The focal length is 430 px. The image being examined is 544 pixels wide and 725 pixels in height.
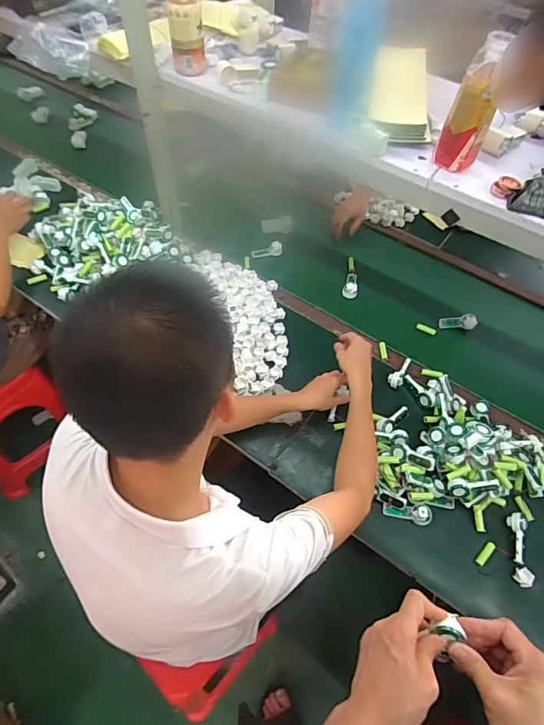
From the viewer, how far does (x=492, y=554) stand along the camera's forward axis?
2.730 feet

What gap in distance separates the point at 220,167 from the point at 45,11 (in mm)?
572

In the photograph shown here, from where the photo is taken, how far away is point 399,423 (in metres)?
0.99

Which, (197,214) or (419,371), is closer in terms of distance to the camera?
(419,371)

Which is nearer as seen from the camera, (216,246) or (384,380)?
(384,380)

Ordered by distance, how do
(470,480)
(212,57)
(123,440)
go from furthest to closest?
1. (212,57)
2. (470,480)
3. (123,440)

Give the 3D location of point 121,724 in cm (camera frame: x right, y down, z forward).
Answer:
(-46.1, 110.6, 131.0)

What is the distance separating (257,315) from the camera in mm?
1097

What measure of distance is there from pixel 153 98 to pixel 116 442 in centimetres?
92.6

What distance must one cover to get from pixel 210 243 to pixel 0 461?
0.96 meters

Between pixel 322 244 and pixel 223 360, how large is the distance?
934 mm

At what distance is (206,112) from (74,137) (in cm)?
74.0

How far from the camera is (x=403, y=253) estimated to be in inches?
54.98

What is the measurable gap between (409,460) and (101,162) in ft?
4.87

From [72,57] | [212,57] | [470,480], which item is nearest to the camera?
[470,480]

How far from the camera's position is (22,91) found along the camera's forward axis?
1.86 meters

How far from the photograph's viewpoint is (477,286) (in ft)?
4.74

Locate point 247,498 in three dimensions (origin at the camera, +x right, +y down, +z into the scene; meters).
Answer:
(-0.056, 0.306, 0.970)

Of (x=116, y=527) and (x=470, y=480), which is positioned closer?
(x=116, y=527)

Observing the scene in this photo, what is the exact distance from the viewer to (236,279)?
1.17 m

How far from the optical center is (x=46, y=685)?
1334 millimetres

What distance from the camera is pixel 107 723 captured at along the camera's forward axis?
4.267 ft

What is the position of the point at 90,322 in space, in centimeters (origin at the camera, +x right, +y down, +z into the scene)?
(-17.7, -3.9, 41.8)
